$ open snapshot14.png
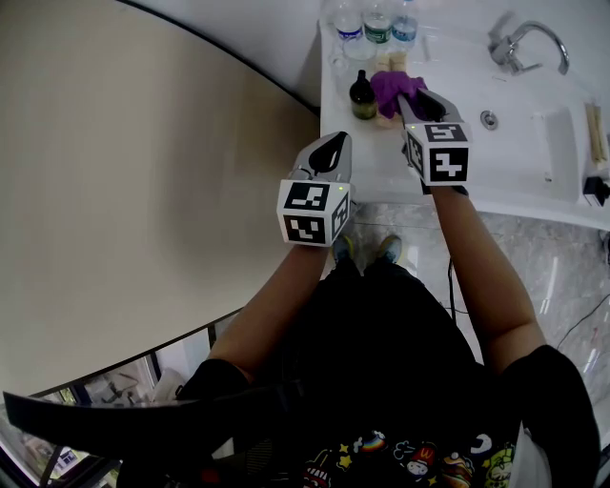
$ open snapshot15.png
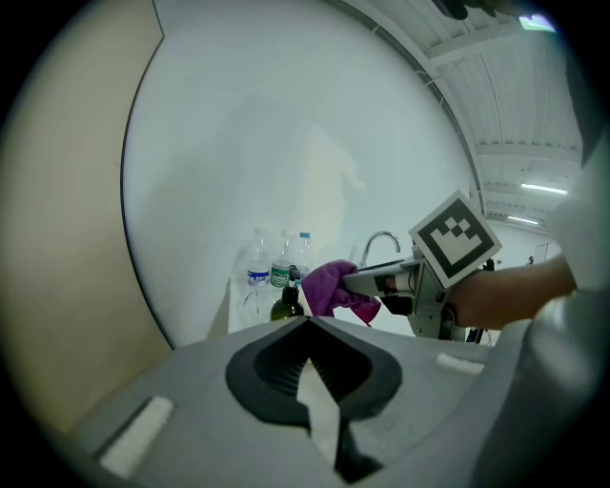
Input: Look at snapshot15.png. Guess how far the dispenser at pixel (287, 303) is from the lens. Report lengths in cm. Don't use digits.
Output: twenty-two centimetres
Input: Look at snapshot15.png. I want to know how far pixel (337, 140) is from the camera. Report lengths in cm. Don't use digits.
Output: fifty centimetres
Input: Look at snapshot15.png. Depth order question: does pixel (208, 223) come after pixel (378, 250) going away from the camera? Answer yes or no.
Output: no
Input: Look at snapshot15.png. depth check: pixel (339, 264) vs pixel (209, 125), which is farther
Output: pixel (209, 125)
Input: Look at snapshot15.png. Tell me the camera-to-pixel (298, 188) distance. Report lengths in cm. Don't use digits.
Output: forty-eight centimetres
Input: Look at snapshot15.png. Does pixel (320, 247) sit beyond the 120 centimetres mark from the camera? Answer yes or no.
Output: no
